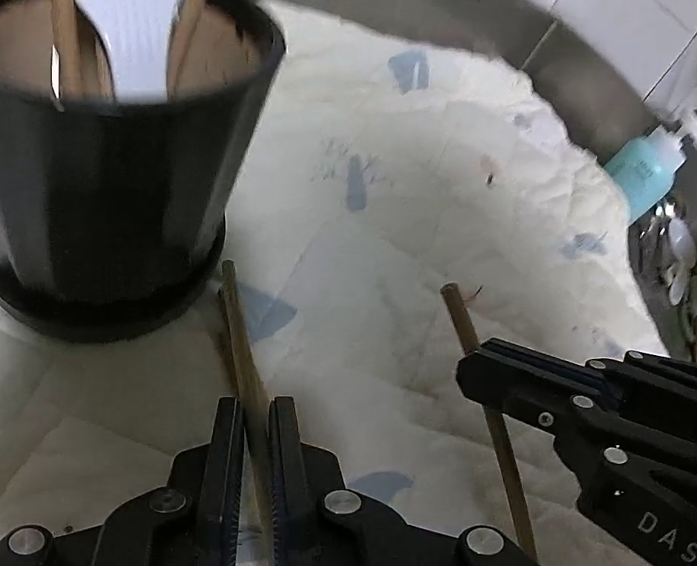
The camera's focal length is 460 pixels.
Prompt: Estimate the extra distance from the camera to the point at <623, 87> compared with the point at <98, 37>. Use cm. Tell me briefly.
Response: It's 32.2 cm farther away.

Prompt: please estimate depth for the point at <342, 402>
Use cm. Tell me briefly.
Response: 19.4 cm from the camera.

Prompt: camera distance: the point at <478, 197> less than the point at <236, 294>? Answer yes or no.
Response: no

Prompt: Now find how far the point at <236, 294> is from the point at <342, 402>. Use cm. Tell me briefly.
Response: Approximately 6.5 cm.

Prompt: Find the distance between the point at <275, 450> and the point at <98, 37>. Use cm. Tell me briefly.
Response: It's about 13.5 cm.

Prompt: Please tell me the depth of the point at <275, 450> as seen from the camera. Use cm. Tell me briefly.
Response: The camera is 9.6 cm from the point at <275, 450>.

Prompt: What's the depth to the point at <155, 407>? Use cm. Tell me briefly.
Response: Depth: 15.7 cm.

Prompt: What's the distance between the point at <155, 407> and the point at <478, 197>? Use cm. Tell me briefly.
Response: It's about 26.2 cm.

